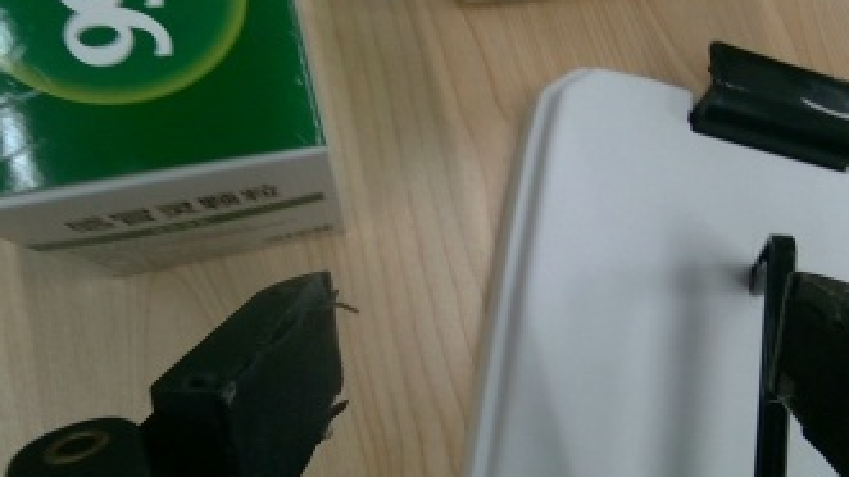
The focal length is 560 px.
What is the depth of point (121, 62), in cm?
11.7
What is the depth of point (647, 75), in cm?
23.5
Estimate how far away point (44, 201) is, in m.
0.112
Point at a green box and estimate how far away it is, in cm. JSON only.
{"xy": [152, 165], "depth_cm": 11.5}
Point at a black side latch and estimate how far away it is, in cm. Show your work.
Position in the image: (778, 108)
Endpoints: (771, 148), (795, 67)
Span in pixels = √((795 − 771)² + (148 − 67)²) = 84 px
True span ≈ 3.2 cm
Depth = focal length × true span / span in pixels = 560 × 3.2 / 84 = 21.3 cm
